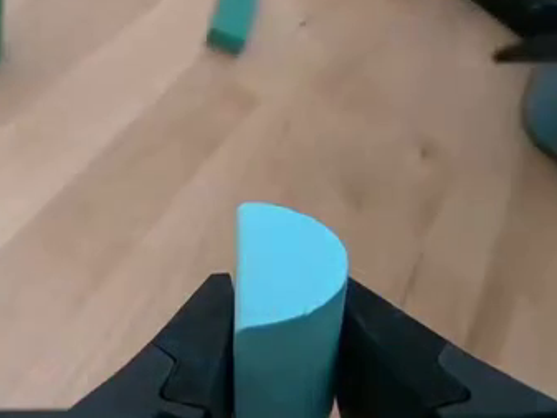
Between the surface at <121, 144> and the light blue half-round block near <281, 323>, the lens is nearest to the light blue half-round block near <281, 323>.
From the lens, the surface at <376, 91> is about 41 cm away.
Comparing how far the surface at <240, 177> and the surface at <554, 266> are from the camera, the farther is the surface at <554, 266>.
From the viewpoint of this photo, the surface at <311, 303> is 8 cm away.
